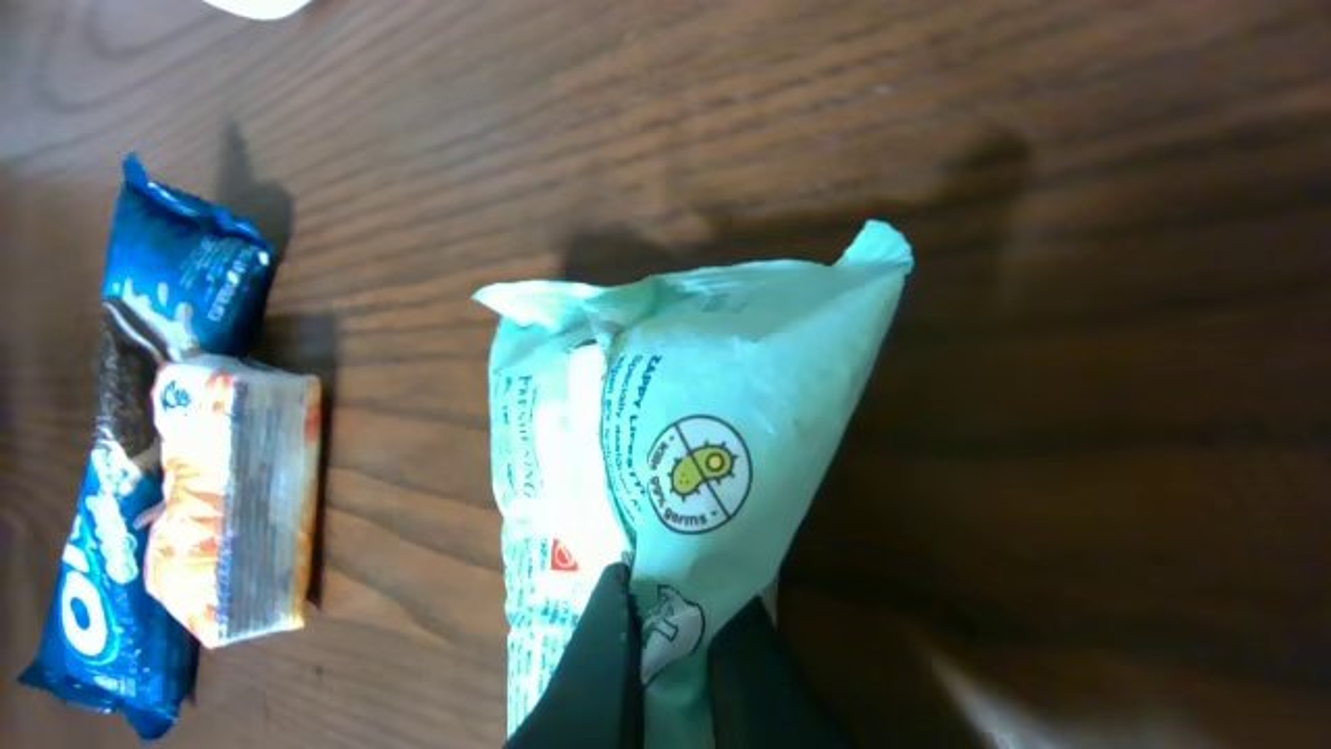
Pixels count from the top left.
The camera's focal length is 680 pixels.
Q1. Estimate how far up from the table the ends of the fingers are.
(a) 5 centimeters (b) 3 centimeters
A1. (b)

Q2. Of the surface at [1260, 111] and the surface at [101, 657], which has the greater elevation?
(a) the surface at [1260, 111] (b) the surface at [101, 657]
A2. (b)

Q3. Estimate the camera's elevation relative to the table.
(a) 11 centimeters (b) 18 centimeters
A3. (a)

